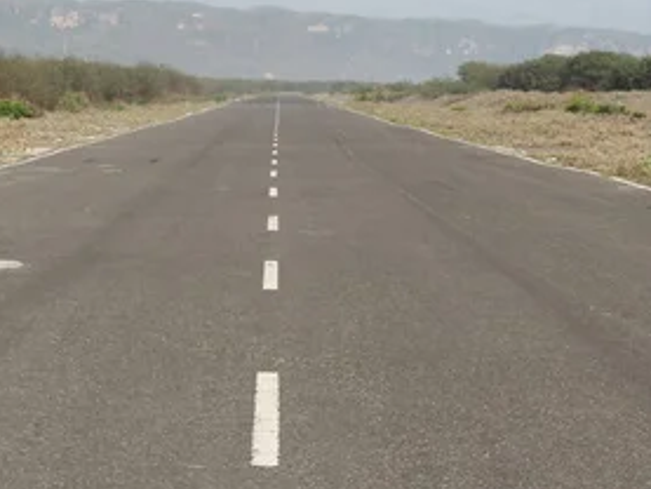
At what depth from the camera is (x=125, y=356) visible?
796 centimetres

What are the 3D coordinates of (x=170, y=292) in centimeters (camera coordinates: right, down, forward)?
(-136, 42, 1055)

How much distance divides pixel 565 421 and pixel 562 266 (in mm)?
6152

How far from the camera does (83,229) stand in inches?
607

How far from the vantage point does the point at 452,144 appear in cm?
4137

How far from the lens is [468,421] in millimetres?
6482

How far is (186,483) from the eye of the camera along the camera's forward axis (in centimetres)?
538

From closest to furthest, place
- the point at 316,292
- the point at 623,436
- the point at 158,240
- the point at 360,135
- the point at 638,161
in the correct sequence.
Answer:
1. the point at 623,436
2. the point at 316,292
3. the point at 158,240
4. the point at 638,161
5. the point at 360,135

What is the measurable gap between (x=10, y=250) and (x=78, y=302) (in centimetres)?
352

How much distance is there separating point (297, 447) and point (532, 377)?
215cm

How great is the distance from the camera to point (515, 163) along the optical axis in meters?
31.0

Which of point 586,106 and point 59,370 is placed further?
point 586,106

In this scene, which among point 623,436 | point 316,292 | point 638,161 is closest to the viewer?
point 623,436

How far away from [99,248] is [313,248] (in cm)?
242

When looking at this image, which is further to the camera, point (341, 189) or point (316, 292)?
point (341, 189)

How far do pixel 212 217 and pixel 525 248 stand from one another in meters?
5.01

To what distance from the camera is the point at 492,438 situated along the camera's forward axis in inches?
244

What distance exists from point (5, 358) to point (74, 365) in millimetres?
500

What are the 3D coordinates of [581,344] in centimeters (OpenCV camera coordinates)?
(179, 70, 860)

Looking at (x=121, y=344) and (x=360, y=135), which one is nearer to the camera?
(x=121, y=344)

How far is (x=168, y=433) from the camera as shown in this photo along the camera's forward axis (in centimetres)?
615

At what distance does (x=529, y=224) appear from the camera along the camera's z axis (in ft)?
54.6

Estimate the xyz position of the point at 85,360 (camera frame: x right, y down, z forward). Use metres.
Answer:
(-1.55, 0.75, 7.79)
